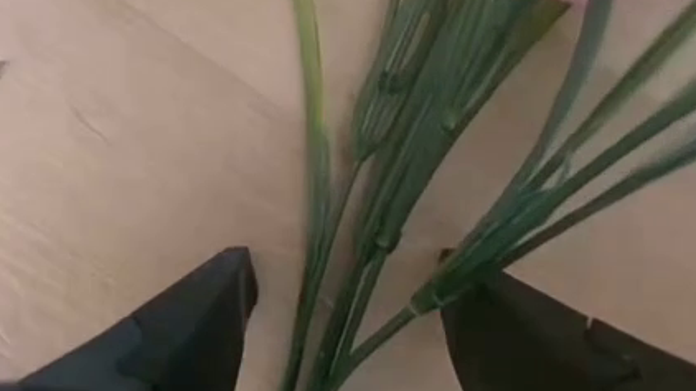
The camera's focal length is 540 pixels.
What's the depth to the surface at (518, 179)?
approx. 10.9 centimetres
Depth estimate for the surface at (390, 357), please.
approx. 10.4 centimetres
distance the surface at (271, 80) and the surface at (111, 113)
approx. 3.0 centimetres
What's the distance to the surface at (111, 113) from the camera position?
approx. 9.3 centimetres
